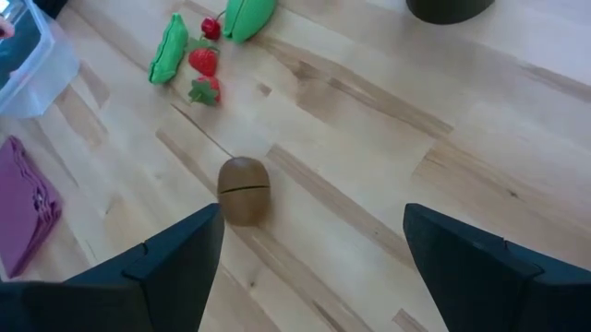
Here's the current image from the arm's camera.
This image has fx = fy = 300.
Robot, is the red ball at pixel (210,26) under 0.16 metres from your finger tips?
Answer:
No
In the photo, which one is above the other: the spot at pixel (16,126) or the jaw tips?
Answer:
The spot at pixel (16,126) appears above the jaw tips in the photo.
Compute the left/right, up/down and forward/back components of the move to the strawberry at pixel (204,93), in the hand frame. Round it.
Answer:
0.11 metres left, 0.01 metres up and 0.25 metres forward to reach the strawberry at pixel (204,93).
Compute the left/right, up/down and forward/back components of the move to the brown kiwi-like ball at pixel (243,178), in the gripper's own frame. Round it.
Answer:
The hand-frame displacement from the fingertips to the brown kiwi-like ball at pixel (243,178) is 0.06 metres left, 0.05 metres down and 0.15 metres forward.
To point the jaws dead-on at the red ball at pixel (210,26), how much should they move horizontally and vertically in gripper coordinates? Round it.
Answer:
To center the red ball at pixel (210,26) on the tool axis, the gripper moves 0.12 metres left and 0.09 metres up.
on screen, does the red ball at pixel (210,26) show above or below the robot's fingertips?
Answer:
In the picture, the red ball at pixel (210,26) is above the robot's fingertips.
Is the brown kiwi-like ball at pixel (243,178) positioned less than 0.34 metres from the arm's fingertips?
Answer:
Yes
